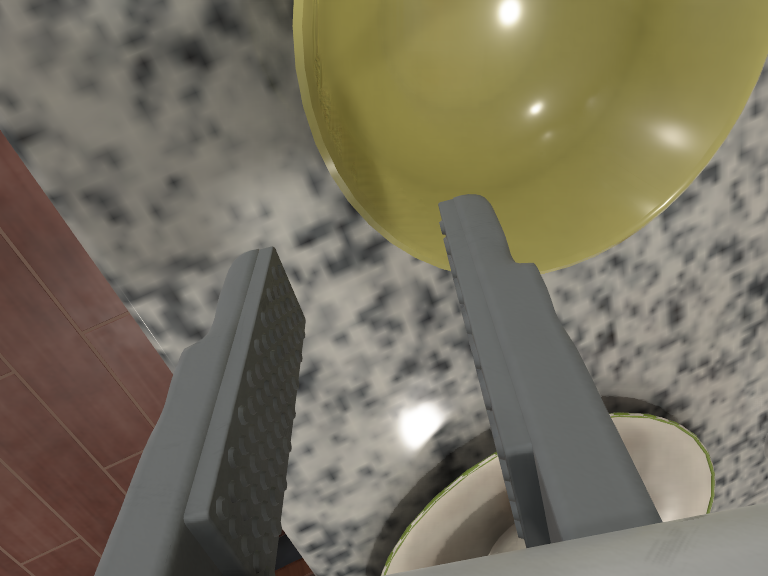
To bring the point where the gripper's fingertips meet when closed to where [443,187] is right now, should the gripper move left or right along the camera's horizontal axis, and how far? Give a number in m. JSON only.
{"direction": "right", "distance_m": 0.026}

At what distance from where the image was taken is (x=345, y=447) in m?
0.294

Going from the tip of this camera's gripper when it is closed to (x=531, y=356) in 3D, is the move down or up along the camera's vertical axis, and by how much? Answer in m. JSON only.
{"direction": "down", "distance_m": 0.021}

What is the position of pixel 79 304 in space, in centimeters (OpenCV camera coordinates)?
(-59.9, 3.2, 116.1)

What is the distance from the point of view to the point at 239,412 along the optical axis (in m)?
0.090

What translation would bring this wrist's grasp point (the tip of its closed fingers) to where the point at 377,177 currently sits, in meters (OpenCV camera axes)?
(0.002, -0.023, 0.040)

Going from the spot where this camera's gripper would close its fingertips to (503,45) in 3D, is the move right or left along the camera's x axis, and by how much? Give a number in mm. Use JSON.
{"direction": "right", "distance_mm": 48}

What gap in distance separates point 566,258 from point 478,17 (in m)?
0.093

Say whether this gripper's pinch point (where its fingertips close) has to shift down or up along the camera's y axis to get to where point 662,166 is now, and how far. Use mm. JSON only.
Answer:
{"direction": "up", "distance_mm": 28}

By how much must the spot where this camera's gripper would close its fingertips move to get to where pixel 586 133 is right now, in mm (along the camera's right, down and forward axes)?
(79, -45, 73)

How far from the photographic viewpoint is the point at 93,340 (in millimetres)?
1204

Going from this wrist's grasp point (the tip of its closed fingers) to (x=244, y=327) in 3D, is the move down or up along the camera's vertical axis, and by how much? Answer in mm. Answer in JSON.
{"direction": "down", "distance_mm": 19}

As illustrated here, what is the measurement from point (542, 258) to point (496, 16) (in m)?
0.091

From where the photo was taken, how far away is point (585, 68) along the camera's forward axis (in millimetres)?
217

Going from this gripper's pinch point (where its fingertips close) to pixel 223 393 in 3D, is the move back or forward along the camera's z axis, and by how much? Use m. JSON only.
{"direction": "back", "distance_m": 0.053}

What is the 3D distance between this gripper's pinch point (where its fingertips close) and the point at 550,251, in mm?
75

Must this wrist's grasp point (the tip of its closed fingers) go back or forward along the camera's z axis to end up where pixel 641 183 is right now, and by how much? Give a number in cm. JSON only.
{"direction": "forward", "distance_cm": 5.2}

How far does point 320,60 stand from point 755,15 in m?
0.128

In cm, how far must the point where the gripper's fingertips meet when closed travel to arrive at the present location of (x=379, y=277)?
10.8

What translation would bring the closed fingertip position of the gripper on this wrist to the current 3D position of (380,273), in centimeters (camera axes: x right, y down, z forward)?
(0.3, 0.6, 10.7)
